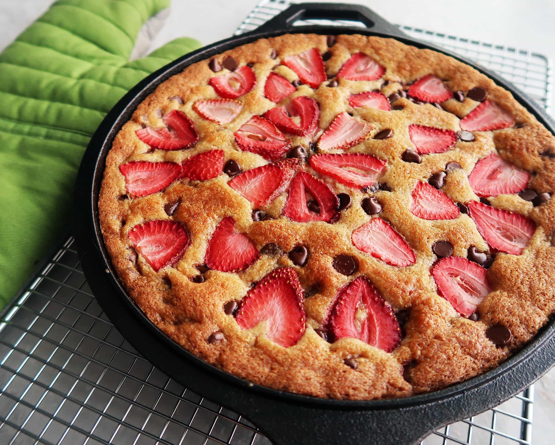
Input: open gripper how much for the red strawberry slice at column 276, row 307?
Output: Roughly 0.030 metres
